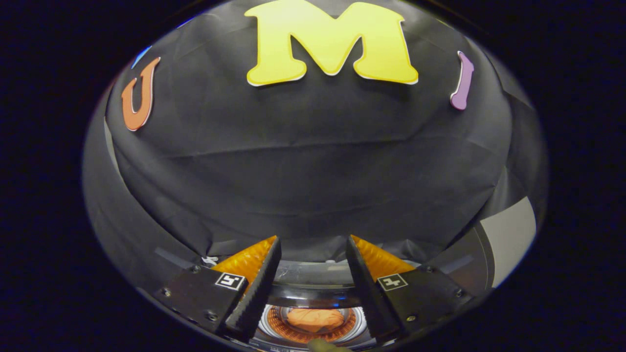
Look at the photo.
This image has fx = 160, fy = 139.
How far off is pixel (346, 208) from whoever took this picture, in m?
Answer:
0.579 m
Tell me the distance between the camera and pixel (266, 84). Measure in m.
Answer:
0.256 m
Range to pixel (253, 205), in m?
Answer:
0.530 m
Is pixel (218, 222) less than 0.3 m away from where the picture was taken?
Answer:
no
Find the depth of pixel (270, 124). Measure in m.
Answer:
0.325 m
In this image, is pixel (280, 162) over 0.7 m away from the camera?
Answer:
no
From this vantage point, how far off is pixel (286, 67), in m?
Answer:
0.232 m
